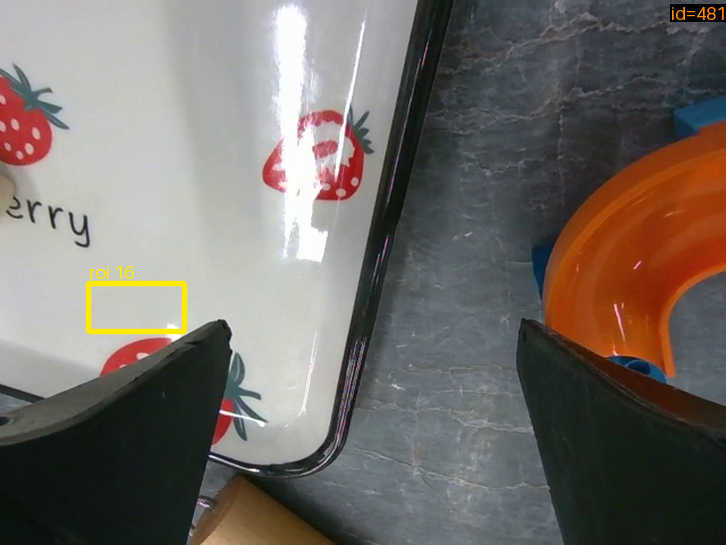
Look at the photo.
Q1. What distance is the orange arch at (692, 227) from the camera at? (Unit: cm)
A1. around 11.8 cm

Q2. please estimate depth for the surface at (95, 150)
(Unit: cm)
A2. around 18.5 cm

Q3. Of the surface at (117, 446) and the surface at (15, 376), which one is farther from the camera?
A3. the surface at (15, 376)

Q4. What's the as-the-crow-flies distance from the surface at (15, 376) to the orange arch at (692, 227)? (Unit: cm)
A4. around 31.6 cm

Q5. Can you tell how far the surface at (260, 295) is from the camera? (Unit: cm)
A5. around 20.1 cm

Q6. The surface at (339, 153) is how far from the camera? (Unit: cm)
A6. around 16.3 cm

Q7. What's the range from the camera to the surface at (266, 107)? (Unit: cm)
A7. around 16.2 cm

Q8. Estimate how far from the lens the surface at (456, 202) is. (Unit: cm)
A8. around 16.5 cm

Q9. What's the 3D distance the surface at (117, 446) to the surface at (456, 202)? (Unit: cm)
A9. around 12.2 cm

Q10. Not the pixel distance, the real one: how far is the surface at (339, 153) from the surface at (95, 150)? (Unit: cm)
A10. around 9.5 cm

